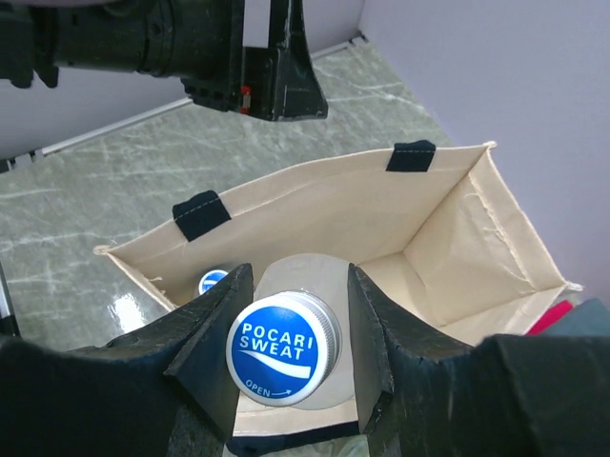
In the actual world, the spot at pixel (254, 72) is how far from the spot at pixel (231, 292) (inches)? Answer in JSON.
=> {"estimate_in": 8.4}
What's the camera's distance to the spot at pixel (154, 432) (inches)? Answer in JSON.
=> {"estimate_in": 2.4}
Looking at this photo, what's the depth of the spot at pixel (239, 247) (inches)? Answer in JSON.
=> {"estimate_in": 13.5}
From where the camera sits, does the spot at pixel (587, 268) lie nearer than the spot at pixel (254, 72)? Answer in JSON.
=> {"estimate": false}
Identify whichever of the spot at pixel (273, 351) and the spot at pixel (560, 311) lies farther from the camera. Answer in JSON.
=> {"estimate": "spot at pixel (560, 311)"}
